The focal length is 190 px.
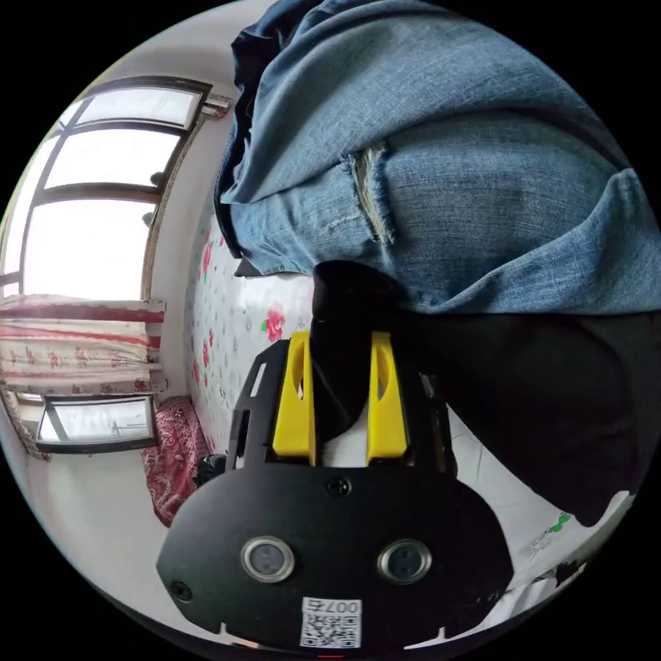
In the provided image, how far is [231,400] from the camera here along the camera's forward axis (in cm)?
89.1

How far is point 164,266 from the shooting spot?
1257mm
